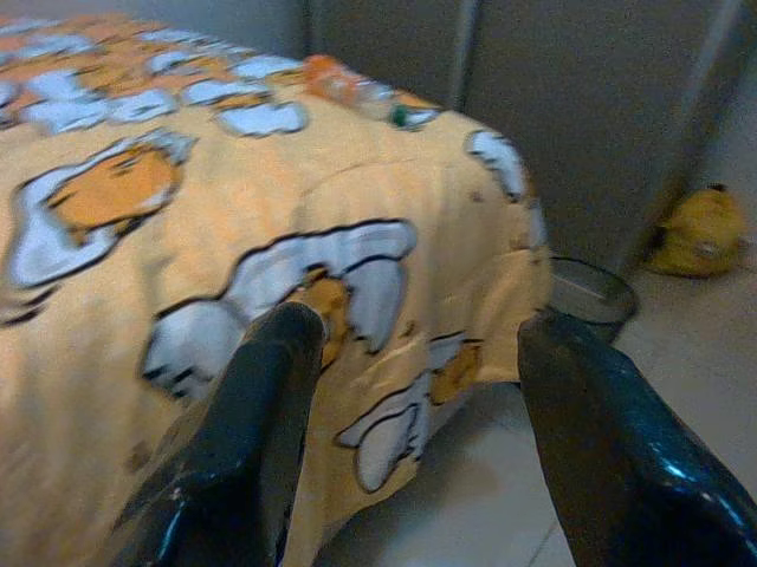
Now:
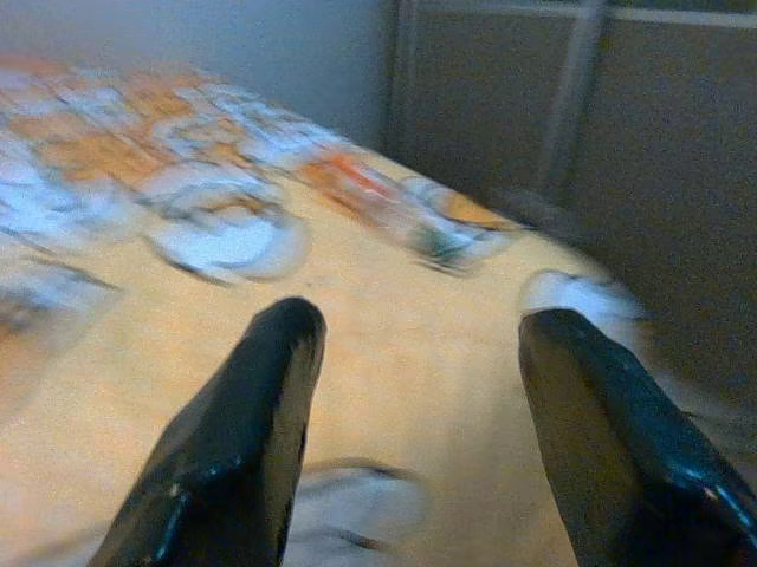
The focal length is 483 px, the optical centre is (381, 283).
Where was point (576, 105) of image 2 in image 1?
[468, 33]
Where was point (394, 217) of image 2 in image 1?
[361, 102]
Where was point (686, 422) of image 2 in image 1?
on the gripper
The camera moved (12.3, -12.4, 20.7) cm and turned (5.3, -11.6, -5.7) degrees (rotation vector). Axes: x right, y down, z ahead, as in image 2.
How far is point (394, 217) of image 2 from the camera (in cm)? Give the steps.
In image 1: (361, 102)
Lens distortion: small
With the camera's turn undone = (361, 102) rotated by (-5.3, 11.6, 5.7) degrees = (474, 153)
Disparity in x = 474 - 394 = 80 px
Pixels from centre = 474 - 381 = 93 px
Depth = (focal length * move right - pixels from centre * move ahead) / disparity = (483 * 12.3 - 93 * 20.7) / 80 = (5940.9 - 1925.1) / 80 = 4015.8 / 80 = 50.2 cm
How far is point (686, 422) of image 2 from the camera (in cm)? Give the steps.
In image 1: it moves with the camera, so can't triangulate
Estimated depth: about 6.4 cm
